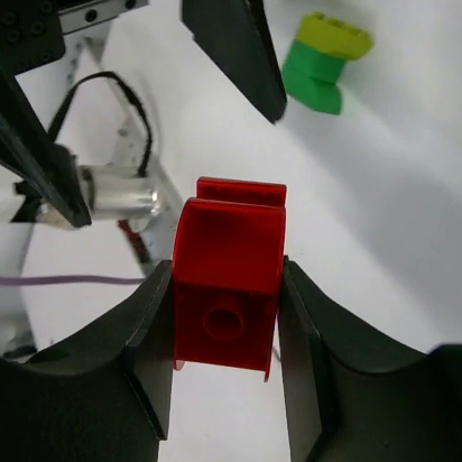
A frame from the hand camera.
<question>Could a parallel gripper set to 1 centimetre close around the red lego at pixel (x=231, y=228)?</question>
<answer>no</answer>
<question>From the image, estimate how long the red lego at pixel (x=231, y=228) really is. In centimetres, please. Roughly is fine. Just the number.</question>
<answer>6</answer>
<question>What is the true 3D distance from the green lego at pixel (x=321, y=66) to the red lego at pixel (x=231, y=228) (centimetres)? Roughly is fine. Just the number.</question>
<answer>22</answer>
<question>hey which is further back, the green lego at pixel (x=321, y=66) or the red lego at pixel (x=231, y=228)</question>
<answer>green lego</answer>
